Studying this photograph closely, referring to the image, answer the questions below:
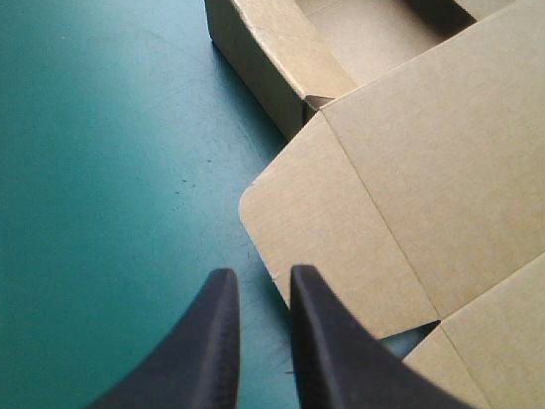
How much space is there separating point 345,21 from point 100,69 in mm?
261

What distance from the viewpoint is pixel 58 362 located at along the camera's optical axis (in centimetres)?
39.0

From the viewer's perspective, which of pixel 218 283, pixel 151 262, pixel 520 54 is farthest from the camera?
pixel 151 262

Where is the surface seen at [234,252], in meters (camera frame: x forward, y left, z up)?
(0.423, 0.033, -0.041)

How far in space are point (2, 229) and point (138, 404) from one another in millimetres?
428

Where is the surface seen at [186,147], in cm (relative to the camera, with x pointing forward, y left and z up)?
(46.3, 8.2, 5.5)

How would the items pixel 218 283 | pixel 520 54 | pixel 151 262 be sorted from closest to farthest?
pixel 218 283, pixel 520 54, pixel 151 262

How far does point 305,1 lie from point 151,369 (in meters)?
0.510

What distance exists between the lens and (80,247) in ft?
1.399

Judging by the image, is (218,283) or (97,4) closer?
(218,283)

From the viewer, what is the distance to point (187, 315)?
9.2 centimetres

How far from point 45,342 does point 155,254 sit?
10.8cm

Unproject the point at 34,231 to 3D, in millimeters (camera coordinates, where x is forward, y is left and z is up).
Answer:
(432, 211, -23)

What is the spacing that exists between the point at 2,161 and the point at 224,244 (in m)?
0.229

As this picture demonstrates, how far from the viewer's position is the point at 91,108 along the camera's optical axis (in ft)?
1.579

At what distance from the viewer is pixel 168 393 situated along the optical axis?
7.0 centimetres

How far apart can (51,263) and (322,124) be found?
266mm

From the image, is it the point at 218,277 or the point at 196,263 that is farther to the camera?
the point at 196,263

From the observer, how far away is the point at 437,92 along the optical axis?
0.308 meters

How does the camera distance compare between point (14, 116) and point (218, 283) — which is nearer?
point (218, 283)

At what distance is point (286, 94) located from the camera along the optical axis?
0.373m

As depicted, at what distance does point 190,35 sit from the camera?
0.514m

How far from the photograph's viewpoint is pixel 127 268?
1.372ft
